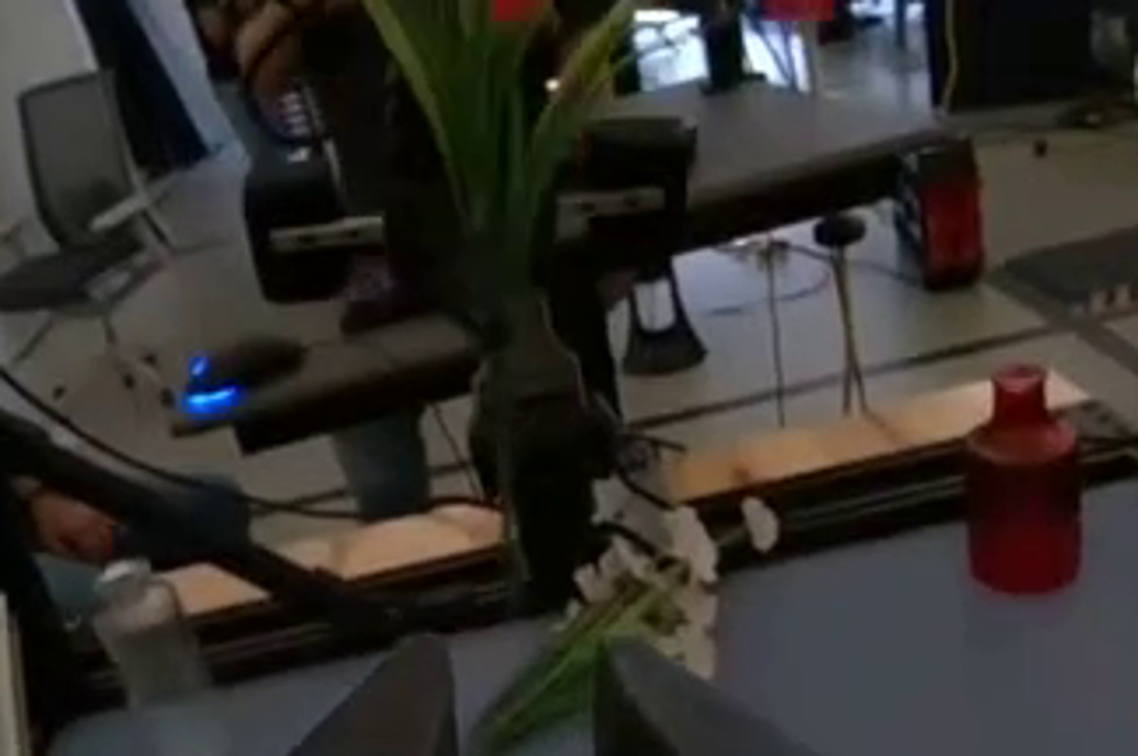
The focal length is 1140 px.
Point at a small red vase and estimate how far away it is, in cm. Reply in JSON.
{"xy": [1013, 484], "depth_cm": 62.5}
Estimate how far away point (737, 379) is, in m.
2.982
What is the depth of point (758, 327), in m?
3.265
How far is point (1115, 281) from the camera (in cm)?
302.2
